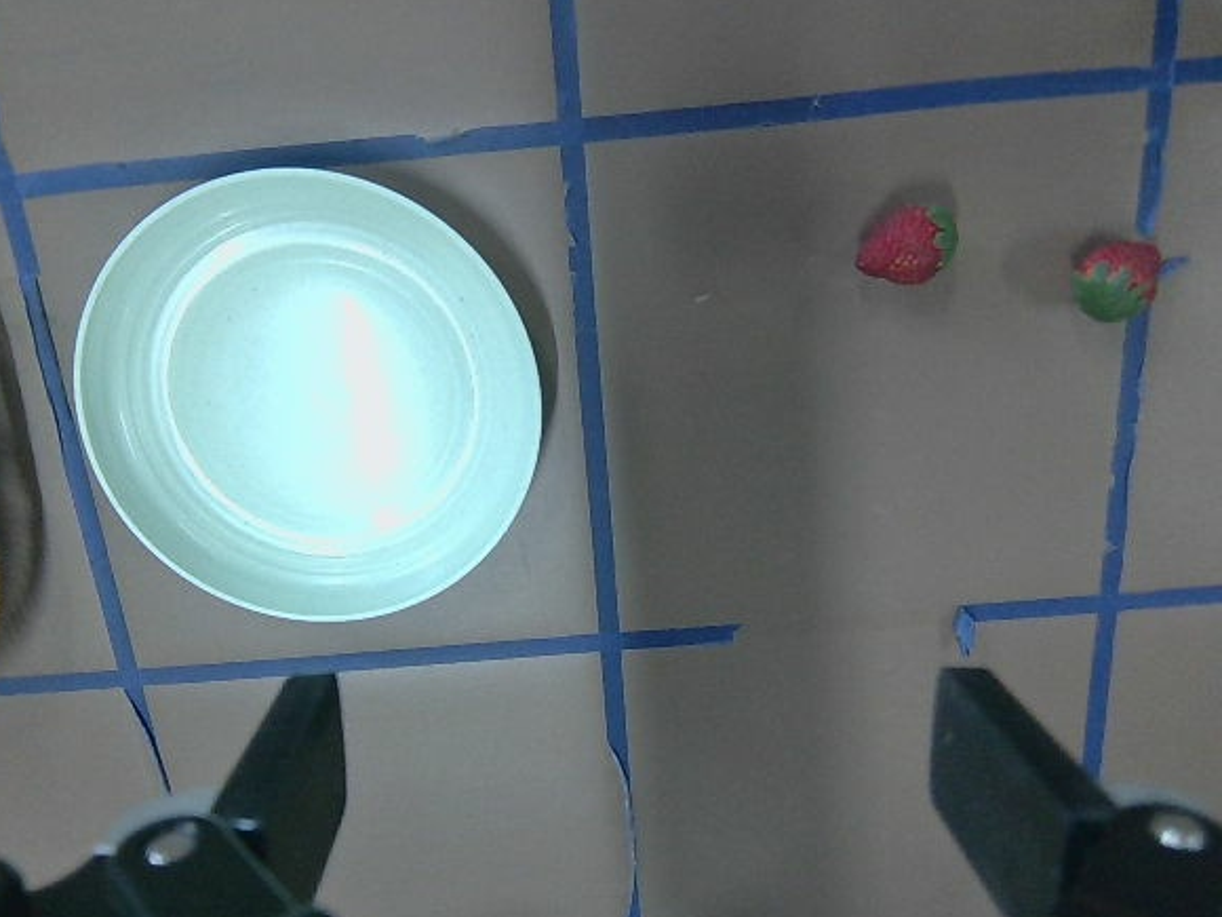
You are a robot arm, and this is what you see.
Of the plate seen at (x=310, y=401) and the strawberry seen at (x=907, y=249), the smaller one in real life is the strawberry.
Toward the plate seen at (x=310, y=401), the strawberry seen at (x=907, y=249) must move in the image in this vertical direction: down.
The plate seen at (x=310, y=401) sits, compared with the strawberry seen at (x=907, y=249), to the left in the photo.
